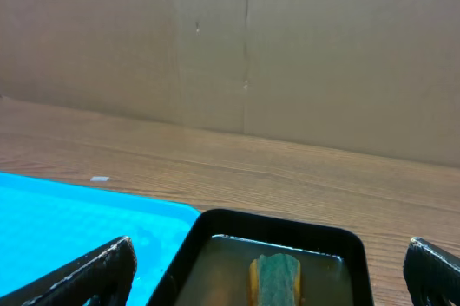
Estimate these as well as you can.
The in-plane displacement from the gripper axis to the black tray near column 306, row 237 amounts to 44 mm to the right and 160 mm down.
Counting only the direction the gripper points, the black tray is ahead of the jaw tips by 186 mm.
